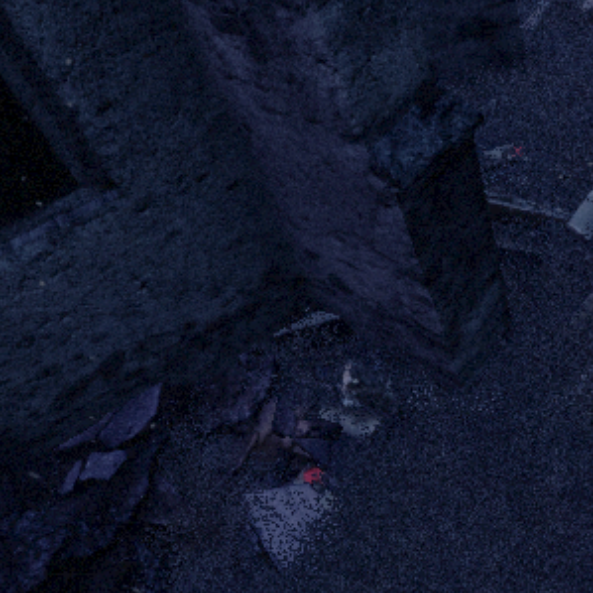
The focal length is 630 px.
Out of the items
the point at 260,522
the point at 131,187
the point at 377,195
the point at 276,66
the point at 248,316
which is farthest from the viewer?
the point at 248,316

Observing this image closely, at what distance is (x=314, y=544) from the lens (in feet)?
13.3

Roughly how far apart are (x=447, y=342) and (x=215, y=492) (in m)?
1.92

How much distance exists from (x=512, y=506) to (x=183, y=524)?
202 cm

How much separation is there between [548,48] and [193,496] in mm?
5453

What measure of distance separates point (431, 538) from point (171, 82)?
9.81 feet

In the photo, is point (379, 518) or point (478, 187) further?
point (379, 518)

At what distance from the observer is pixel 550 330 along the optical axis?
14.5 ft

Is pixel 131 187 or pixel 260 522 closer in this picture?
pixel 131 187

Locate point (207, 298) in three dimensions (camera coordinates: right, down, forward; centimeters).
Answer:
(-63, -3, 458)

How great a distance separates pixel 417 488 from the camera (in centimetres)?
389

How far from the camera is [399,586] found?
12.8 feet

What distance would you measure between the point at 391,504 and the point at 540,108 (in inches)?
151

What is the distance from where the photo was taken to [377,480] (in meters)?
4.26

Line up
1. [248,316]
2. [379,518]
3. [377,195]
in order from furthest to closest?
[248,316] > [379,518] > [377,195]

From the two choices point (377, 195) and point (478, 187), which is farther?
point (478, 187)

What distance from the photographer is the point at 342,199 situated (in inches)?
138

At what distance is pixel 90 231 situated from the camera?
385 centimetres

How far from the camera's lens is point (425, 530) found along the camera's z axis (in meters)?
3.98

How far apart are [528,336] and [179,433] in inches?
99.8

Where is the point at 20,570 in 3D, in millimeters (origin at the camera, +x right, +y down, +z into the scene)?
(-1596, 1522, 4051)

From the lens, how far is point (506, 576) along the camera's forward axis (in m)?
3.62

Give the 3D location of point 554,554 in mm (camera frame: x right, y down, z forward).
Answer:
(1409, 1351, 3812)
